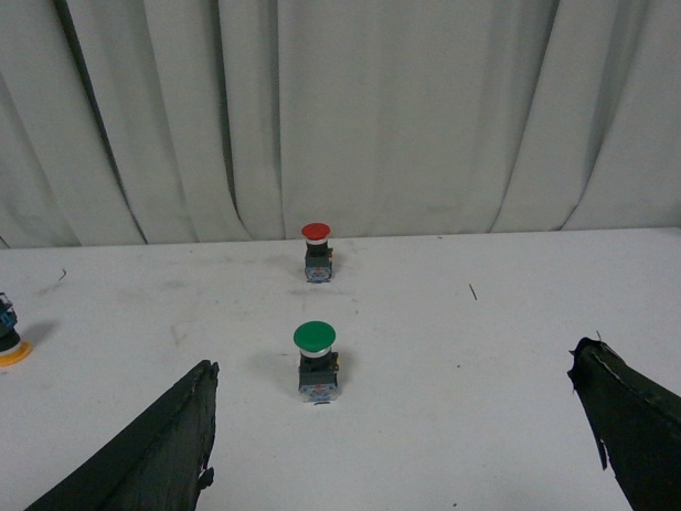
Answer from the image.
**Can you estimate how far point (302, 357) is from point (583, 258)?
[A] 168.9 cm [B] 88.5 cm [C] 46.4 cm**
[C] 46.4 cm

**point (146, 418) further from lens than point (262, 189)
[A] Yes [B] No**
[B] No

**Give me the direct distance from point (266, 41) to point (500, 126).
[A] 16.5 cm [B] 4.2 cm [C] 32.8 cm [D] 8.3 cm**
[C] 32.8 cm

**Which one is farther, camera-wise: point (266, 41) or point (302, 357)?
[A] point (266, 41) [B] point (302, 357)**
[A] point (266, 41)

